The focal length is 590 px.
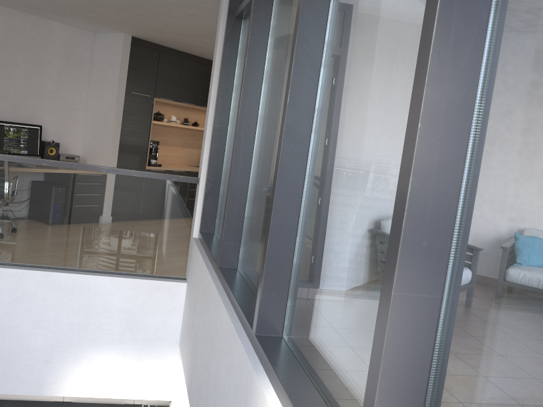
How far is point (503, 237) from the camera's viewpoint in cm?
117

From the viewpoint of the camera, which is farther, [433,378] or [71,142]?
[71,142]

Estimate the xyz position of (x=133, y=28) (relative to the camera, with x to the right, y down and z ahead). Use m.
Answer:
(-1.80, -2.28, 7.63)

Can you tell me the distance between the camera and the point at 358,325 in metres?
1.81

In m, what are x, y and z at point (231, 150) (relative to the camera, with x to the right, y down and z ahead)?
(-0.31, -0.41, 4.61)

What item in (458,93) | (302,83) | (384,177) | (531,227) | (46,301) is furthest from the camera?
(46,301)

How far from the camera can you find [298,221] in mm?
2553

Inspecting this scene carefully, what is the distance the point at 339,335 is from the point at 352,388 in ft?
0.64

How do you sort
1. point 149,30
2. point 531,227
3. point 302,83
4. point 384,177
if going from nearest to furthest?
point 531,227
point 384,177
point 302,83
point 149,30

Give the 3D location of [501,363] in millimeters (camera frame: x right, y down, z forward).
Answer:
(434, 302, 1132)

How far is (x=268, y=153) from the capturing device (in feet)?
10.9

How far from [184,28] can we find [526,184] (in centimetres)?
653

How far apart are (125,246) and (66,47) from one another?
14.2 ft

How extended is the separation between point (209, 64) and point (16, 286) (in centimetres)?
604

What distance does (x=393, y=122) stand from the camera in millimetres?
1722

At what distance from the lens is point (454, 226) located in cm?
134

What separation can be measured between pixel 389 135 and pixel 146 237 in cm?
362

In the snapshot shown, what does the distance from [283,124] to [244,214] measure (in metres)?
1.35

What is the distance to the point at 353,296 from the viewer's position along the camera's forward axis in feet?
6.15

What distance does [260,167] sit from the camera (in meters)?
3.48

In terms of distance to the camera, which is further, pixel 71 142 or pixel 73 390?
pixel 71 142

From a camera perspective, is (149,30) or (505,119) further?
(149,30)

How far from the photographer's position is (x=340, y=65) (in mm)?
2241
